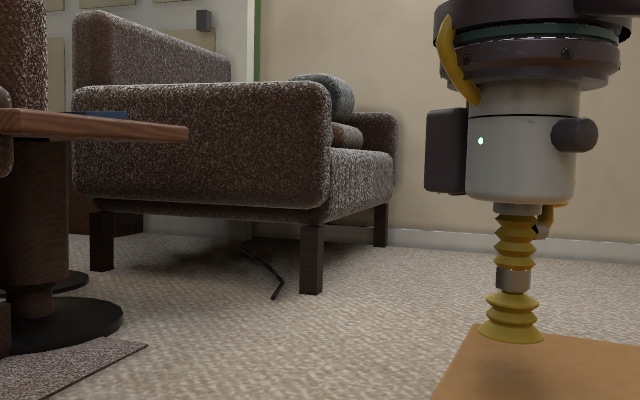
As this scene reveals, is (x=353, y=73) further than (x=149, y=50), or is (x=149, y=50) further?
(x=353, y=73)

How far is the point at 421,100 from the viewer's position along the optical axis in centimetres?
273.0

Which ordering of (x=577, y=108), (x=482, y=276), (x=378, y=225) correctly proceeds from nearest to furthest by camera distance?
(x=577, y=108)
(x=482, y=276)
(x=378, y=225)

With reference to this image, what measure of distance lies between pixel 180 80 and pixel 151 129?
1.12 m

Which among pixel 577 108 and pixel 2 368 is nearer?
pixel 577 108

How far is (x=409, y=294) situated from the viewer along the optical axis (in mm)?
1802

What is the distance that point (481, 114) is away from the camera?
7.95 inches

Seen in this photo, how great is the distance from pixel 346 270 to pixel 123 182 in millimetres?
899

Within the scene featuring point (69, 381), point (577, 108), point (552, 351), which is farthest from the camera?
point (69, 381)

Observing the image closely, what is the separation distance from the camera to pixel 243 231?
2854mm

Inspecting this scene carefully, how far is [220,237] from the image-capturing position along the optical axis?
9.515ft

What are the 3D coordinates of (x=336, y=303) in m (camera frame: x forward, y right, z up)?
(1.669, 0.050, -0.317)

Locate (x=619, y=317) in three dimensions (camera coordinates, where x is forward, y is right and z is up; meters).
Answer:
(1.589, 0.872, -0.342)

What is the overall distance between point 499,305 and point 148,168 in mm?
1745

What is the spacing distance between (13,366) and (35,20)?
0.72 m

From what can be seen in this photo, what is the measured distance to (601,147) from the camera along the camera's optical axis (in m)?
2.48

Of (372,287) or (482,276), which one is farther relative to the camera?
(482,276)

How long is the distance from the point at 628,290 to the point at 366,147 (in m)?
1.31

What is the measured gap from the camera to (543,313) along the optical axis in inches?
63.46

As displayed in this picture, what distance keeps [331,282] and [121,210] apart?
2.679ft

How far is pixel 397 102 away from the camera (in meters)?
2.77

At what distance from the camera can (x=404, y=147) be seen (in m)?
2.77

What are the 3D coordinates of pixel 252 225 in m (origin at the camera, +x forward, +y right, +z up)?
(3.034, -0.375, -0.142)
